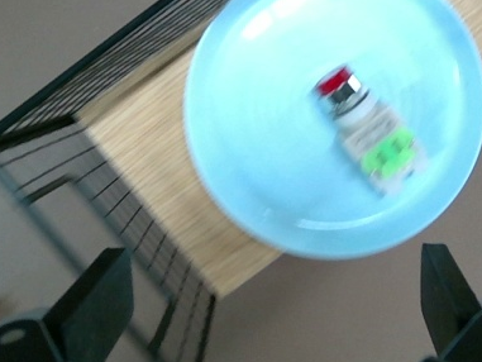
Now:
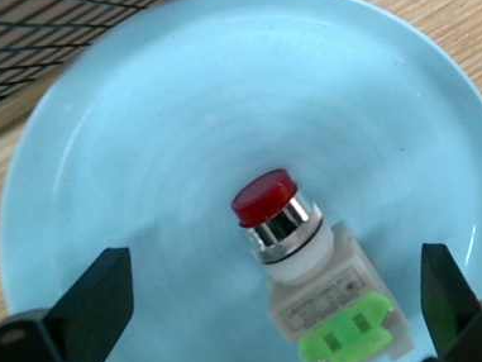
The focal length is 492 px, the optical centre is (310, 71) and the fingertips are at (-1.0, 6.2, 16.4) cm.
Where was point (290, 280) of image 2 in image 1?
[353, 124]
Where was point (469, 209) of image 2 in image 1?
[455, 86]
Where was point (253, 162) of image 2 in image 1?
[324, 65]
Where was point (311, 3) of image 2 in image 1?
out of view
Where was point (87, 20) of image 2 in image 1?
out of view
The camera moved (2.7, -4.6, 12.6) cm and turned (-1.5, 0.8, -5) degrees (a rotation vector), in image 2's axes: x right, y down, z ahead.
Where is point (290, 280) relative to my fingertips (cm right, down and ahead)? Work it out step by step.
Same point in image 1: (353, 124)
Lens distortion: small
Corrected for the turn = (353, 124) rotated by (1.5, -0.8, 5) degrees = (342, 114)
Disparity in y = 114 - 280 = -166 px
Pixels from centre = 114 - 71 = 43 px
Depth = (focal length × move down - pixels from centre × move ahead) / disparity = (492 × (-4.6) - 43 × 12.6) / (-166) = (-2263.2 - 541.8) / (-166) = -2805 / (-166) = 16.9 cm
Right of the camera = (x - centre x) × depth / focal length = (290 - 310) × 16.9 / 492 = -0.7 cm
Down from the camera = (y - centre y) × depth / focal length = (280 - 71) × 16.9 / 492 = 7.2 cm
From the fingertips = (right, down, depth) - fingertips = (-0.7, 7.2, 16.9) - (-1.0, 6.2, 16.4) = (0.3, 1.0, 0.5) cm
Between the fingers? maybe
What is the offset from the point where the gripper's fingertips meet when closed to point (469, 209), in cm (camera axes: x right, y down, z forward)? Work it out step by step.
Same point in image 1: (455, 86)
Lens distortion: small
Corrected for the turn = (455, 86) rotated by (1.5, -0.8, 5) degrees = (446, 85)
Disparity in y = 85 - 209 = -124 px
Pixels from centre = 85 - 71 = 14 px
Depth = (focal length × move down - pixels from centre × move ahead) / disparity = (492 × (-4.6) - 14 × 12.6) / (-124) = (-2263.2 - 176.4) / (-124) = -2439.6 / (-124) = 19.7 cm
Right of the camera = (x - centre x) × depth / focal length = (469 - 310) × 19.7 / 492 = 6.4 cm
Down from the camera = (y - centre y) × depth / focal length = (209 - 71) × 19.7 / 492 = 5.5 cm
From the fingertips = (right, down, depth) - fingertips = (6.4, 5.5, 19.7) - (-1.0, 6.2, 16.4) = (7.4, -0.7, 3.3) cm
Between the fingers? no
